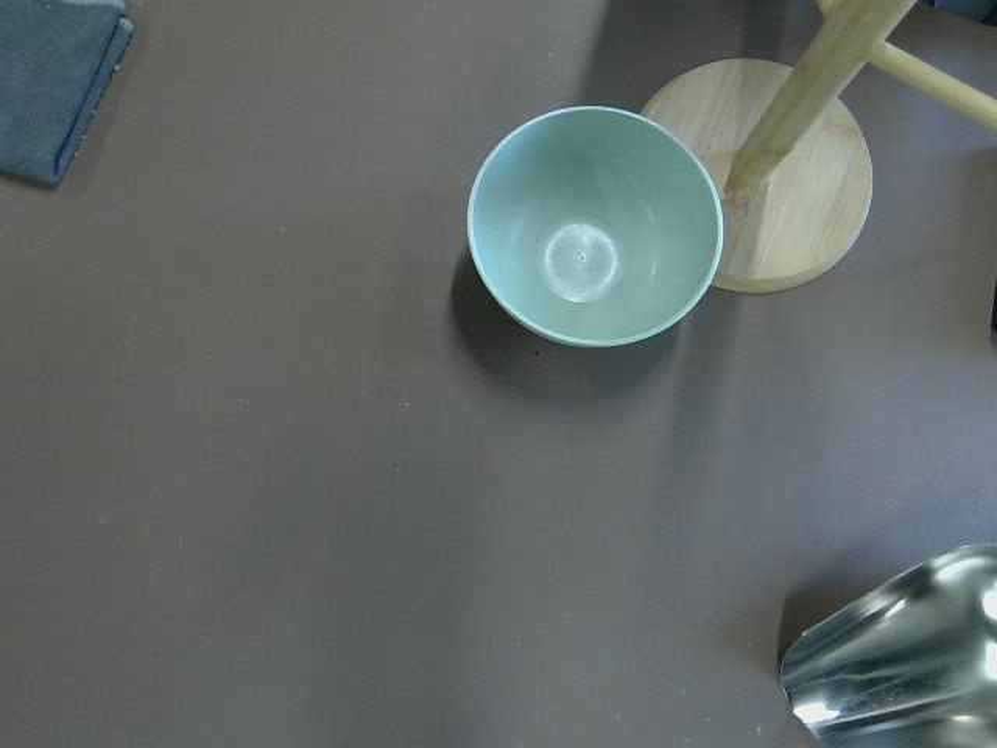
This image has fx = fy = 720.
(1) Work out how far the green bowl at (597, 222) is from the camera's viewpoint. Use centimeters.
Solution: About 42.4cm.
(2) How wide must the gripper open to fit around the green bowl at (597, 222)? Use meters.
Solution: About 0.133m.
